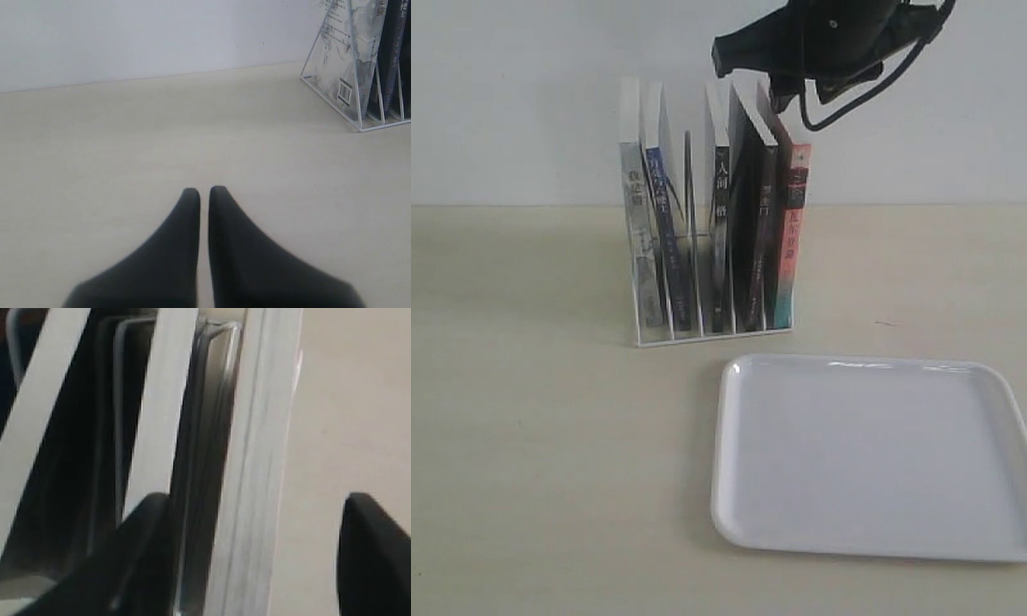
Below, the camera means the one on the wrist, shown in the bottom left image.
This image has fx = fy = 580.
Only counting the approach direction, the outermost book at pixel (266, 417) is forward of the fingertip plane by 0.044 metres.
